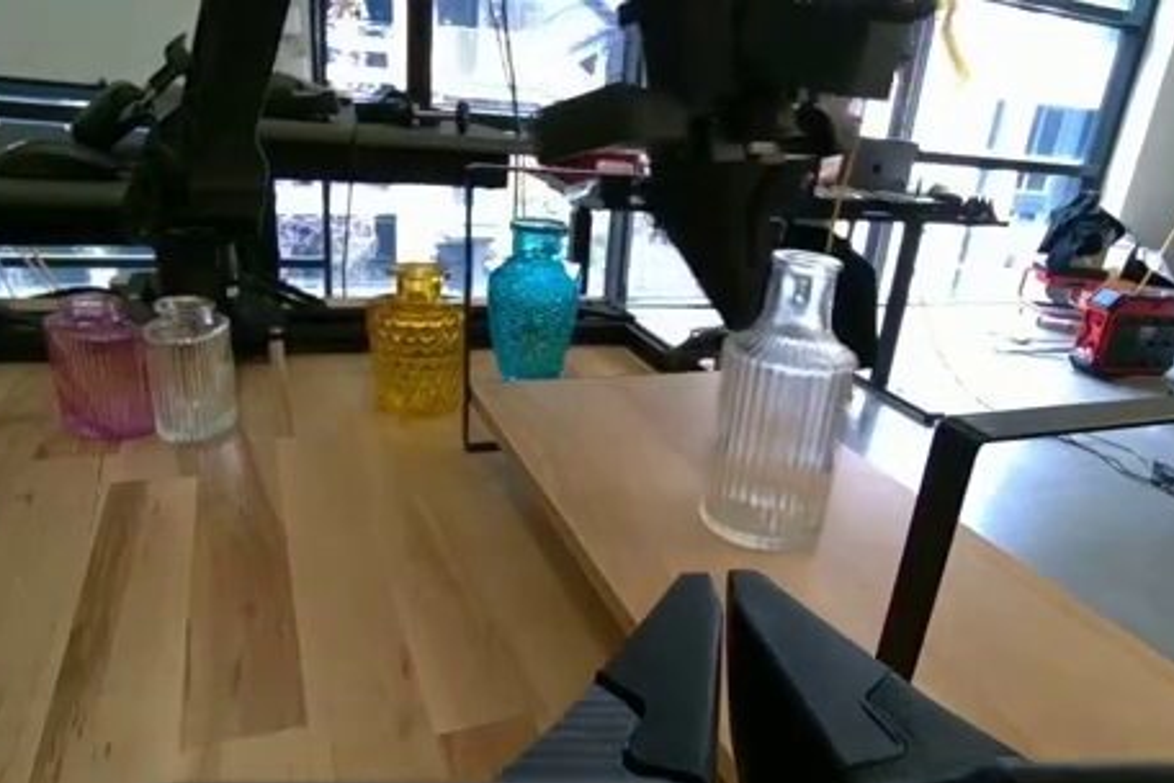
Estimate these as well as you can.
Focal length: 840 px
### If a robot wrongly reported which side of the pink vase at (96,343) the yellow vase at (415,325) is on, what did it report, left or right?
Left

### If the arm must stay on the far side of the blue vase at (531,284) from the pink vase at (96,343), which side of the blue vase at (531,284) should it be on, right or left?
Right

